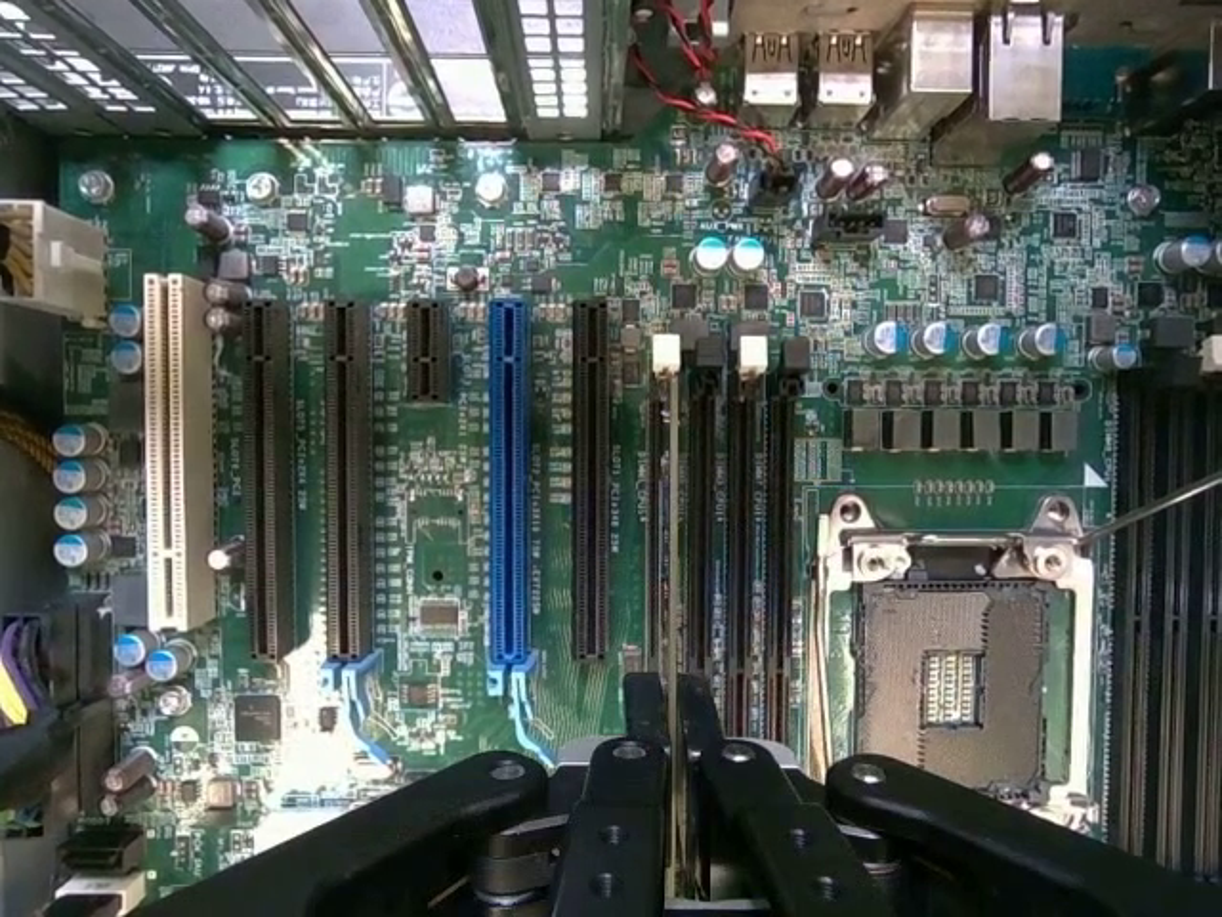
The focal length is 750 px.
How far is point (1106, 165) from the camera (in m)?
0.195
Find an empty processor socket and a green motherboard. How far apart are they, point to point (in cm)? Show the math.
Empty processor socket: at (953, 669), depth ~ 19.7 cm
Green motherboard: at (461, 554), depth ~ 19.5 cm
Offset across the image ~ 13.3 cm
Depth offset = 19.7 - 19.5 = 0.2 cm
Straight-line distance = sqrt(offset across the image**2 + depth offset**2) = sqrt(13.3**2 + 0.2**2) = 13.3 cm
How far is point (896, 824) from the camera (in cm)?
9.3
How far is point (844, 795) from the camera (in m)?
0.097
